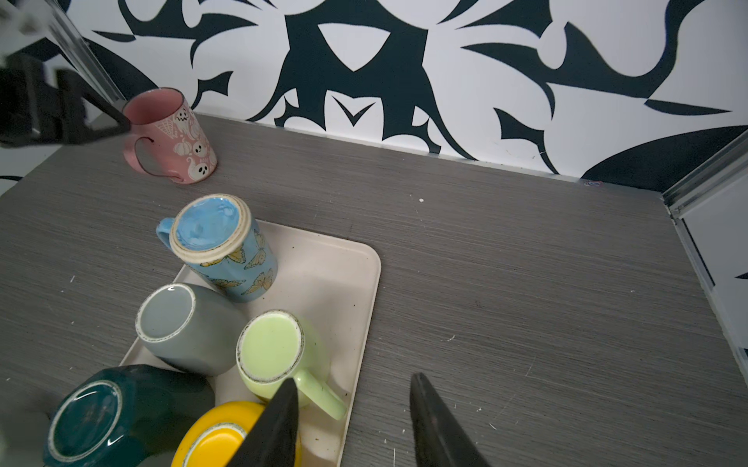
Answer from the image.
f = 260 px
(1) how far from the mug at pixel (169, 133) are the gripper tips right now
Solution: Approximately 444 mm.
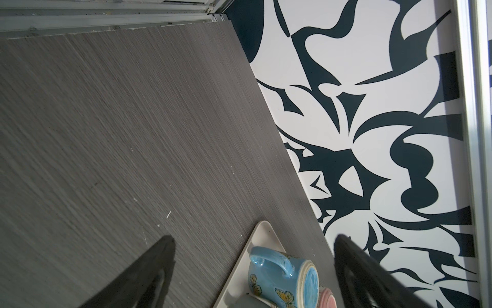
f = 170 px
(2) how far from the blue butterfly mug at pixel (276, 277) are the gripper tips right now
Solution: Approximately 271 mm.
